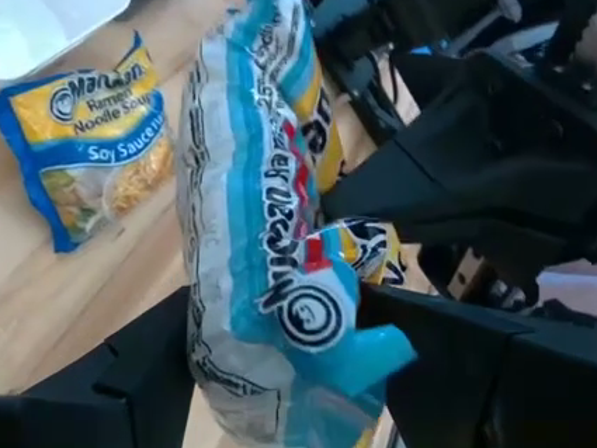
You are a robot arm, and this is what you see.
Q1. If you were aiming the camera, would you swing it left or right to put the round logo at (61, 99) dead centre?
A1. left

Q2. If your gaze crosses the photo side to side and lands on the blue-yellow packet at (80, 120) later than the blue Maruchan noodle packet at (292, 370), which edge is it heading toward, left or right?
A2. left

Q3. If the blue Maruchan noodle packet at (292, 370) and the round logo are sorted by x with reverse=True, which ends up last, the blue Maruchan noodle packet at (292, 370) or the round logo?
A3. the round logo

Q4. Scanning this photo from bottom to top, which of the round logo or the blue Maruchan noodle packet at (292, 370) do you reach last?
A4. the round logo

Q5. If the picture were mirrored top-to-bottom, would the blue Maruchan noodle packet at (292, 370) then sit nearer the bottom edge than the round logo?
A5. no

